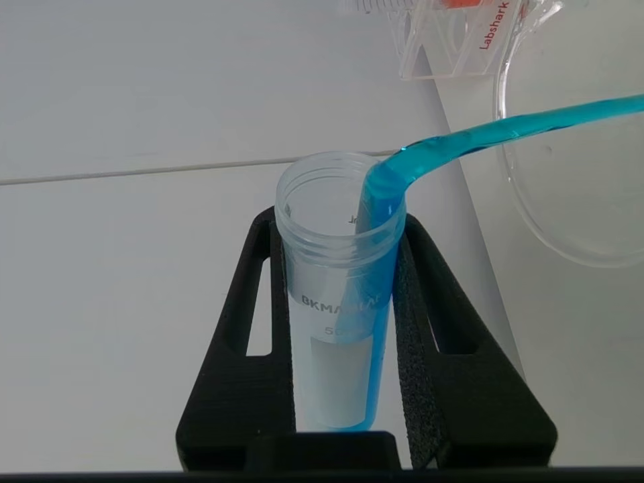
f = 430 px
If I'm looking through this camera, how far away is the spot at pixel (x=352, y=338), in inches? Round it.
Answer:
5
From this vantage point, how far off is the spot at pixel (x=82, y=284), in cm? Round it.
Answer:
36
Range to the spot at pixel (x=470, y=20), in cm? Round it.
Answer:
28
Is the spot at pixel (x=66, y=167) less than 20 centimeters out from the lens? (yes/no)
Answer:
No.
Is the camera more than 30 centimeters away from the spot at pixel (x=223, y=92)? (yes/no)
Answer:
Yes.
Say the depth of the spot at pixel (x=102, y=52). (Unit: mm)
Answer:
453
